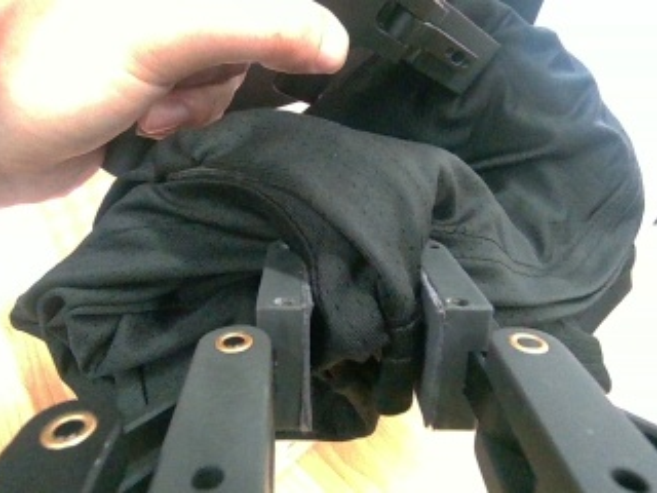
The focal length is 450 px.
depth of the point at [288, 354] = 0.076 m
the point at [409, 130] or the point at [497, 44] in front = The point at [497, 44]
lens-to-point at [362, 321] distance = 0.084 m
the point at [288, 354] ↔ the point at [378, 356] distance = 0.020 m
